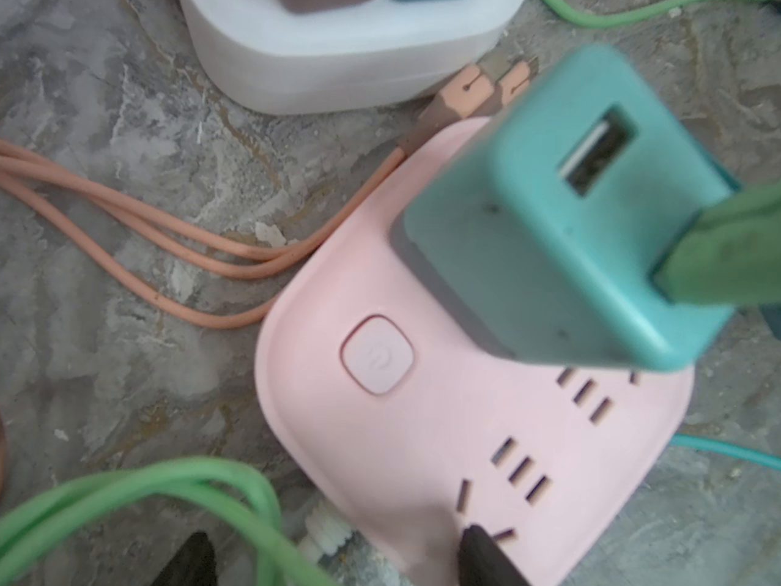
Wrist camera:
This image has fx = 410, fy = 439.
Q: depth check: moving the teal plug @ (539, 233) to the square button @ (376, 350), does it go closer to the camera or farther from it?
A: farther
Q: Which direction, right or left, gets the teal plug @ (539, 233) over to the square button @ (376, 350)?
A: left
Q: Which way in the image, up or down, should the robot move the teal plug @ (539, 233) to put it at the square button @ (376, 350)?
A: down
